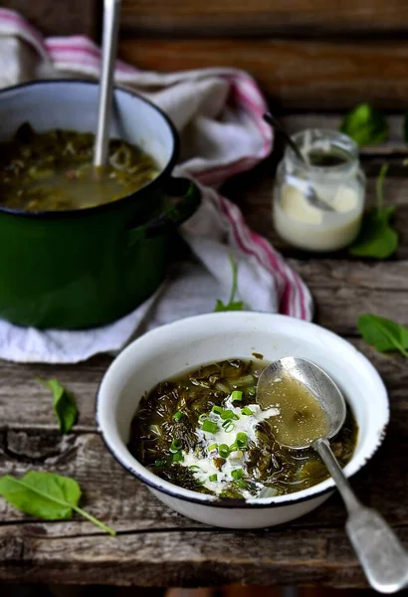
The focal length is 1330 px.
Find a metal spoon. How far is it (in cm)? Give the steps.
Location: (302, 157)
Endpoints: (269, 112), (323, 210)
Apparent size = √((323 - 269)² + (210 - 112)²) = 112 px
Physical size ≈ 7.8 cm
Distance from the camera = focal length · physical size / apparent size = 1330 · 7.8 / 112 = 92.6 cm
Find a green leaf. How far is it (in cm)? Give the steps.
Location: (377, 228)
Endpoints: (372, 257), (386, 164)
Apparent size = √((386 - 372)² + (257 - 164)²) = 94 px
Physical size ≈ 6.7 cm
Distance from the camera = focal length · physical size / apparent size = 1330 · 6.7 / 94 = 94.8 cm
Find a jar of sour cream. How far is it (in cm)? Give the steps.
Location: (324, 185)
Endpoints: (314, 250), (324, 129)
Apparent size = √((324 - 314)² + (250 - 129)²) = 121 px
Physical size ≈ 8.5 cm
Distance from the camera = focal length · physical size / apparent size = 1330 · 8.5 / 121 = 93.4 cm
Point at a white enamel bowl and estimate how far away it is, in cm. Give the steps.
Location: (226, 345)
Endpoints: (99, 399), (387, 401)
Apparent size = √((387 - 99)² + (401 - 399)²) = 288 px
Physical size ≈ 16.7 cm
Distance from the camera = focal length · physical size / apparent size = 1330 · 16.7 / 288 = 77.1 cm
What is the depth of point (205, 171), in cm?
97.5
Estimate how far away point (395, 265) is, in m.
0.931
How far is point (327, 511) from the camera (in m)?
0.760
